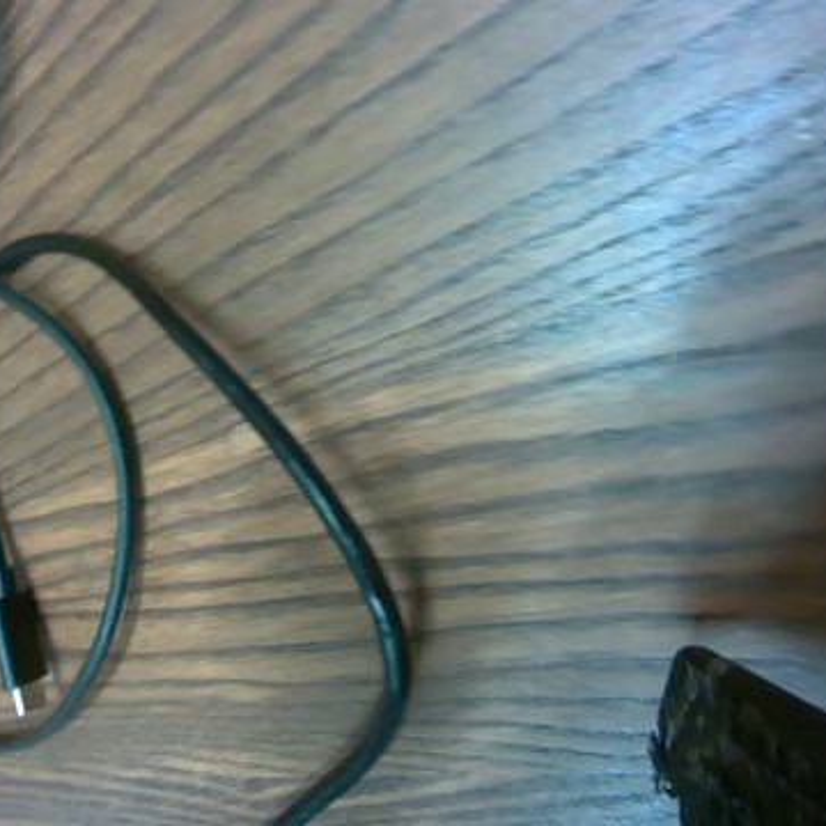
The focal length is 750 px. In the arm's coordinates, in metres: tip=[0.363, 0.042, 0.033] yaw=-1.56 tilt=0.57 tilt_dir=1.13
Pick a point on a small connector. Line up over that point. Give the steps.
Small connector: pixel (17, 627)
Going straight down, the gripper lands at: (428, 567)
Offset right in the image ~ -0.108 m
Offset up in the image ~ -0.040 m
Image right, in the arm's axes = (cos(yaw), sin(yaw)) = (cos(-1.56), sin(-1.56)) = (0.011, -1.000)
Image up, in the arm's axes = (-sin(yaw), cos(yaw)) = (1.000, 0.011)
Move = offset right * image right + offset up * image up = -0.108 * (0.011, -1.000) + (-0.040) * (1.000, 0.011) = (-0.041, 0.108) m
Goal = tip + move = (0.363, 0.042) + (-0.041, 0.108) = (0.322, 0.150) m
Length of the move = sqrt((-0.041)**2 + 0.108**2) = 0.116 m
Already lined up (within 0.02 m)? 0.116 >= 0.02, so no
